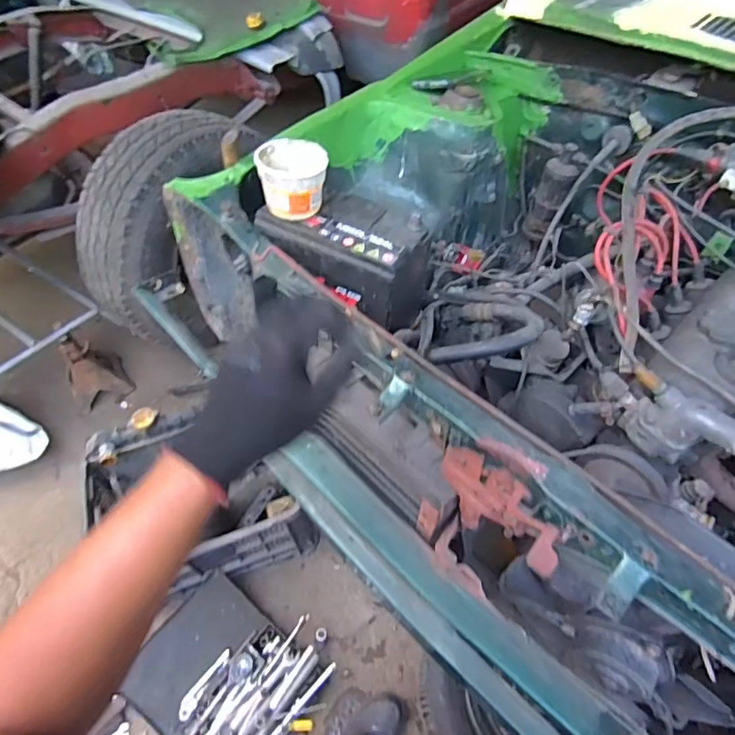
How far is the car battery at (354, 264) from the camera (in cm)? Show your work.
Opposite edges: (262, 206), (413, 319)
True span: about 29.2 cm
Span in pixels = sqrt((413 - 262)^2 + (319 - 206)^2) = 189 px
Focal length: about 530 px
Depth = focal length * true span / span in pixels = 530 * 29.2 / 189 = 81.9 cm
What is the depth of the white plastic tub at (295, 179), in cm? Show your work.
Opposite edges: (292, 138), (292, 221)
True span: about 11.5 cm
Span in pixels = 221 - 138 = 83 px
Depth = focal length * true span / span in pixels = 530 * 11.5 / 83 = 73.4 cm
